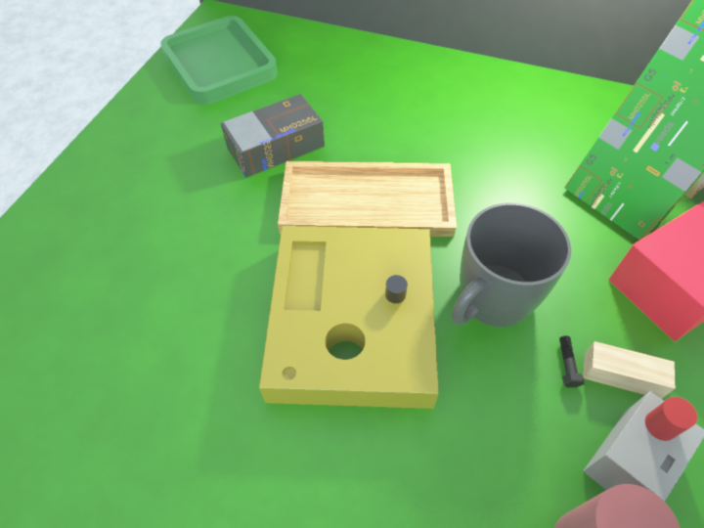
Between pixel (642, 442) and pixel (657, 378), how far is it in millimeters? 74
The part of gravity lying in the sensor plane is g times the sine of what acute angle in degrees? 34
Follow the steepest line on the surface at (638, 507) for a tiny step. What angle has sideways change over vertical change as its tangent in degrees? 90
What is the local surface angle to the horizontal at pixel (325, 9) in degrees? 90
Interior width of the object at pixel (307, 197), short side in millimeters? 76
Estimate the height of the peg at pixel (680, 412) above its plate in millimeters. 29
